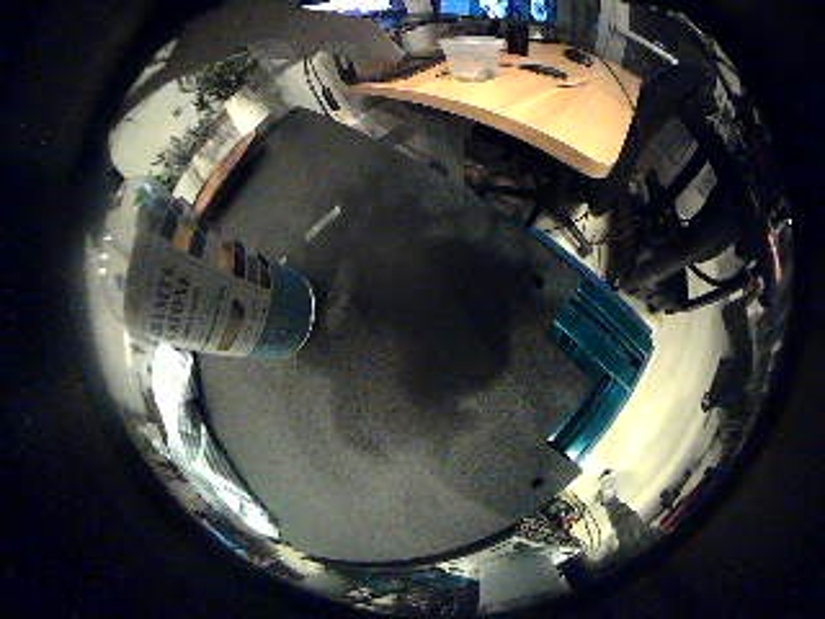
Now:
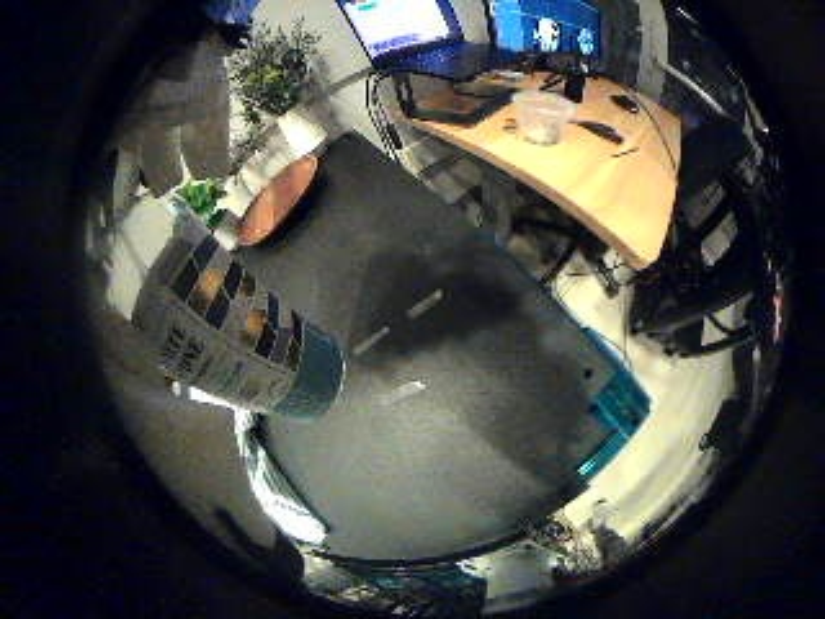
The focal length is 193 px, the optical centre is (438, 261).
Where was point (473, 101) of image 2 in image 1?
[410, 62]
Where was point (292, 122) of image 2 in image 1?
[238, 104]
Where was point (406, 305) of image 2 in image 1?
[307, 229]
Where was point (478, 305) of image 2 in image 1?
[380, 211]
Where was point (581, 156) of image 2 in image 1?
[518, 86]
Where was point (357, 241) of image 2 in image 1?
[278, 187]
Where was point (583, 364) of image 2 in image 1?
[531, 267]
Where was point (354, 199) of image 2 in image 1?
[283, 156]
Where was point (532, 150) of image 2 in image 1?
[463, 86]
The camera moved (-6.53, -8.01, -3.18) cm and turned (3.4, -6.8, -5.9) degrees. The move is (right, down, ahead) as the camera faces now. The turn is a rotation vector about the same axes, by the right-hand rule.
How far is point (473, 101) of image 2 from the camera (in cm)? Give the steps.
In image 1: (410, 62)
Lens distortion: too large to triangulate
Depth ≈ 43.9 cm
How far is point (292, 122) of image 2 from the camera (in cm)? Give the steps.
In image 1: (238, 104)
Lens distortion: too large to triangulate
Depth ≈ 32.9 cm
